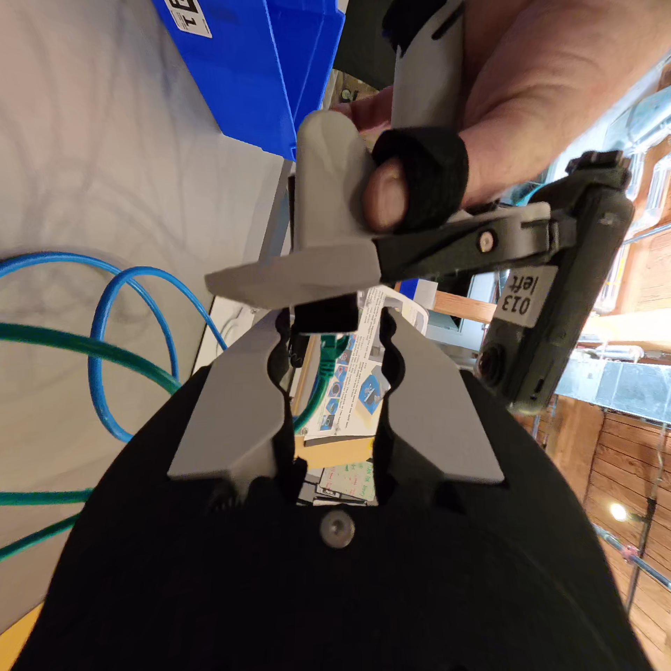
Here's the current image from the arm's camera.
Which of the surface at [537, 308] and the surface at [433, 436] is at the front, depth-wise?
It's the surface at [433, 436].
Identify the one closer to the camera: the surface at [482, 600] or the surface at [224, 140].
The surface at [482, 600].
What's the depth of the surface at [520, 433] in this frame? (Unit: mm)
Its depth is about 71 mm.
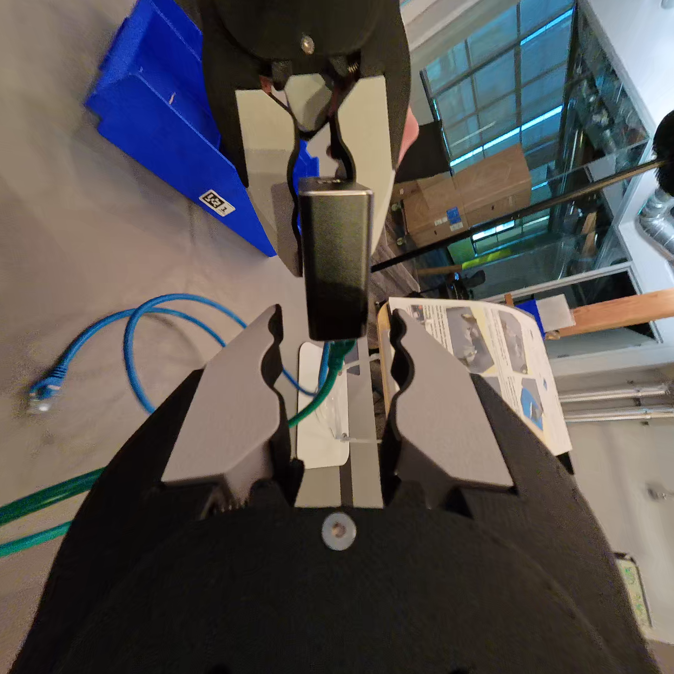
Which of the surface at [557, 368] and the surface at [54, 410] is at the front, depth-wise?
It's the surface at [54, 410].
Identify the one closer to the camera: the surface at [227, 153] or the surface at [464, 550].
The surface at [464, 550].
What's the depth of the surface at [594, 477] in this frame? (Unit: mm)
Its depth is about 3400 mm.
